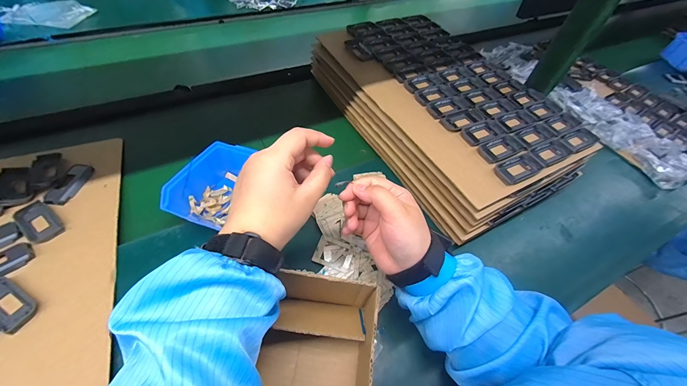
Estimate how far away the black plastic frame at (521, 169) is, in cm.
44.1
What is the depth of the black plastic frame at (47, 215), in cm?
40.8
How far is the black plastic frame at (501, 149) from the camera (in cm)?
46.6
